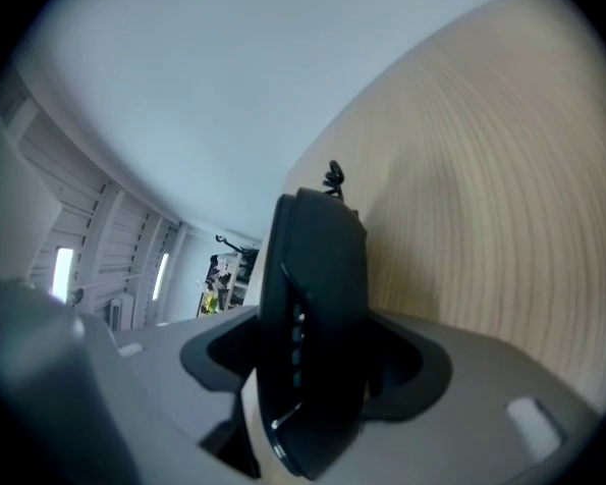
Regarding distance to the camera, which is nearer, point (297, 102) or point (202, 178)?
point (297, 102)

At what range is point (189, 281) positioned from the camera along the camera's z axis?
3.889m

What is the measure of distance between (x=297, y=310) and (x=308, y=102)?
0.440m

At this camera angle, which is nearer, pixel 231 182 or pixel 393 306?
pixel 393 306

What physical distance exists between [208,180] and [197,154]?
290 mm

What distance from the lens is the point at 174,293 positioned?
363.0cm

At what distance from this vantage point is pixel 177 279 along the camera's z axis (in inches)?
146.03

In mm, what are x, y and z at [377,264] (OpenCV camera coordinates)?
(50, 15, 97)

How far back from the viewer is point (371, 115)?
0.161 meters

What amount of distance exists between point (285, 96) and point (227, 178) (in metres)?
0.654

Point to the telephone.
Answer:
[314,287]

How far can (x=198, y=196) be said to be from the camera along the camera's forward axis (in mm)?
1223

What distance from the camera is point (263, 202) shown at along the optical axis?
3.274 ft

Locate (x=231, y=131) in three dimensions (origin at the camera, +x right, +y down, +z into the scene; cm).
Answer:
(-26.0, -39.3, 45.2)

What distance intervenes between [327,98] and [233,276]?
1.308 metres

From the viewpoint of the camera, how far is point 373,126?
150 millimetres

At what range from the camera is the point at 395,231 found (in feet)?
0.295

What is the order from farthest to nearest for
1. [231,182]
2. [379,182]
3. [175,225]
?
[175,225]
[231,182]
[379,182]
